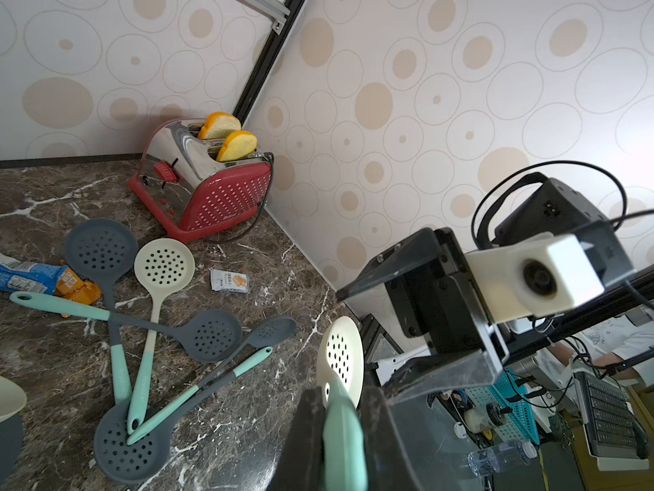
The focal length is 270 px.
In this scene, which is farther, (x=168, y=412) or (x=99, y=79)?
(x=99, y=79)

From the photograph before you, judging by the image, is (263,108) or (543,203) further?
(263,108)

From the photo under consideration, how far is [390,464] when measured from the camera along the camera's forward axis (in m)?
0.061

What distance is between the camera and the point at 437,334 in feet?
0.719

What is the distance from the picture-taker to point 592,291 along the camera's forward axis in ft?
0.421

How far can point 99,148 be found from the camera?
2.204 feet

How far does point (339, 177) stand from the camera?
81.8 cm

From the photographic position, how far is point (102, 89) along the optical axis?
0.582m

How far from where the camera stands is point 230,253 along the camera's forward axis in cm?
71.2

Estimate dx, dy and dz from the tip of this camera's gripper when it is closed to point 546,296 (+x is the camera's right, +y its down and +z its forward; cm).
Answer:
(11.7, -2.4, 5.1)

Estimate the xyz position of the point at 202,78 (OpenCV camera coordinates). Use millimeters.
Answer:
(-319, -402, 723)

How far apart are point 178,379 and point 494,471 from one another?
2.784 ft

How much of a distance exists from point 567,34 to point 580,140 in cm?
19.2

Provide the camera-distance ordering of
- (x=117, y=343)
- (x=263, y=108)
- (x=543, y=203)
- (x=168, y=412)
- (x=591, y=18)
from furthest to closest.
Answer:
(x=263, y=108)
(x=591, y=18)
(x=117, y=343)
(x=168, y=412)
(x=543, y=203)

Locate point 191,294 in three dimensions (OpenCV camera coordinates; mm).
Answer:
(-282, 95, 589)

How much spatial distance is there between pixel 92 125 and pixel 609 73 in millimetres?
1052

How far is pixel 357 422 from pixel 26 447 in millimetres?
498

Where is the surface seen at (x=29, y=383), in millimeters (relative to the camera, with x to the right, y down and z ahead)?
(-393, 171, 384)

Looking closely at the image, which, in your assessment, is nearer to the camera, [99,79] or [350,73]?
[99,79]

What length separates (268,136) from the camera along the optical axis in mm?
892

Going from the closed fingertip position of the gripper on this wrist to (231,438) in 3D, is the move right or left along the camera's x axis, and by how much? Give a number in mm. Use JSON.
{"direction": "left", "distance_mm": 167}

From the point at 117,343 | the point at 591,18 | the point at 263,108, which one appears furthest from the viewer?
the point at 263,108

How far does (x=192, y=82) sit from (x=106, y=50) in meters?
0.195

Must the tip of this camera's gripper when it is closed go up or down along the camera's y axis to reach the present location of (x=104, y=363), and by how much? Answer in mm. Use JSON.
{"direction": "down", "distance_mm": 120}

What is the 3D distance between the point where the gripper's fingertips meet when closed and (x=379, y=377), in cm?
52.1

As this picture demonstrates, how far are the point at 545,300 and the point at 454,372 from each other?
0.067m

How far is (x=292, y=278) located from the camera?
0.786 m
